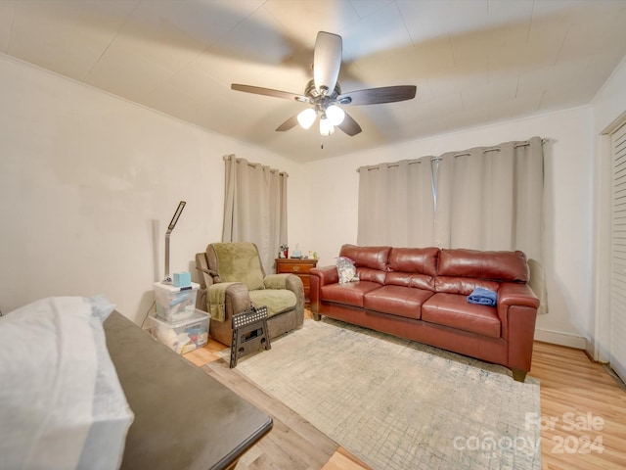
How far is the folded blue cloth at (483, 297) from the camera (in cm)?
229.5
